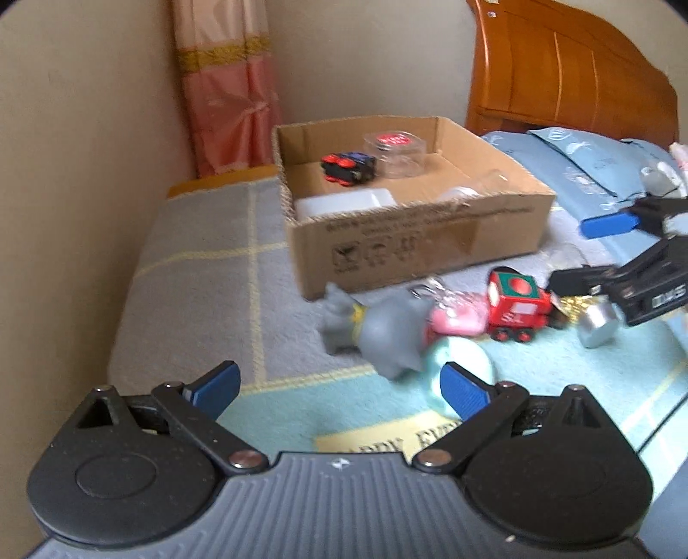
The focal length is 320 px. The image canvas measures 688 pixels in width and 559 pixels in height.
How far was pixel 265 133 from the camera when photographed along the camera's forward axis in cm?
71.8

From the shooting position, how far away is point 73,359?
0.228 m

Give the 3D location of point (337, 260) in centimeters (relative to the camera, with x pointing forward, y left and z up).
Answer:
(23.7, 0.3, 2.1)

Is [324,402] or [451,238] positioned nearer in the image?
[324,402]

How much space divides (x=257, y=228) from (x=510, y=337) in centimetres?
26.8

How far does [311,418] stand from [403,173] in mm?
310

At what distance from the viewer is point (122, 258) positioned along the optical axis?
362 mm

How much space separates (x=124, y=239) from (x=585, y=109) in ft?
5.147

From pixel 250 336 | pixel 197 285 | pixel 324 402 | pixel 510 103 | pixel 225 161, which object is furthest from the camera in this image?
pixel 510 103

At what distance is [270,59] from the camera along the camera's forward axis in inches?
25.74

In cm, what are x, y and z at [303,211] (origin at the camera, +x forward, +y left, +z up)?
(25.5, 3.1, 6.3)

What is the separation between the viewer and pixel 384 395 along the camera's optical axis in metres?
0.205

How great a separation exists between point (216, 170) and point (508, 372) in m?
0.768

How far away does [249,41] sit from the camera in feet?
1.745

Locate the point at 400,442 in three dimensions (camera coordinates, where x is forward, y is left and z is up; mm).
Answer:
(181, -36, -96)

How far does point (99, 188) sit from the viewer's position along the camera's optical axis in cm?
30.5

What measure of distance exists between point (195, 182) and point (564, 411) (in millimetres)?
487

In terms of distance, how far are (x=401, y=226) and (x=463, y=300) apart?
7.2cm

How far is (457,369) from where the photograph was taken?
12.3 centimetres

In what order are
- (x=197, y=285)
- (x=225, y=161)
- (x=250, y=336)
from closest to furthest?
1. (x=250, y=336)
2. (x=197, y=285)
3. (x=225, y=161)

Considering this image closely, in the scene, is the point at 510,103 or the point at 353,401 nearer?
the point at 353,401

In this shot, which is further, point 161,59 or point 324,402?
point 161,59

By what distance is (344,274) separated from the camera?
249 mm
